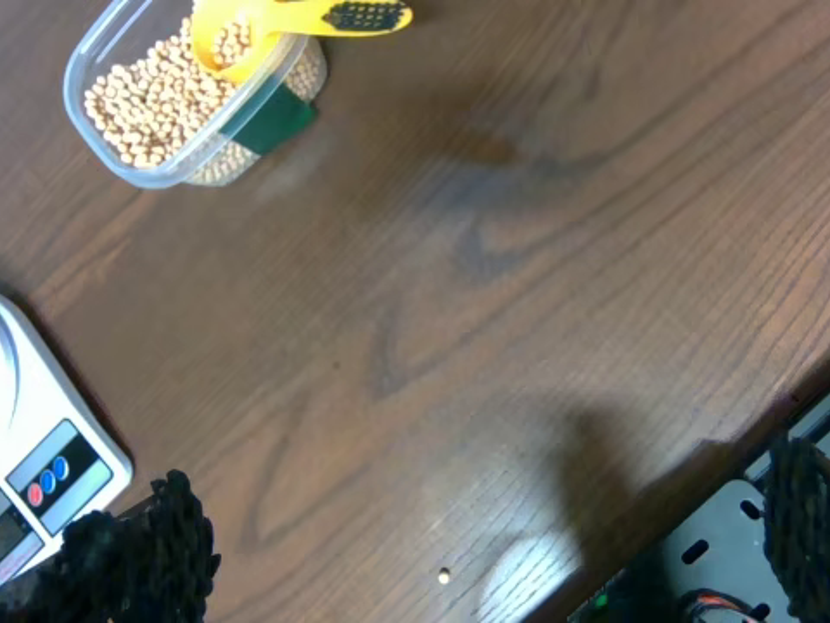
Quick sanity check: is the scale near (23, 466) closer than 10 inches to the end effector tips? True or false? false
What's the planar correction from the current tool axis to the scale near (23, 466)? left: 12.2 inches and down: 7.4 inches
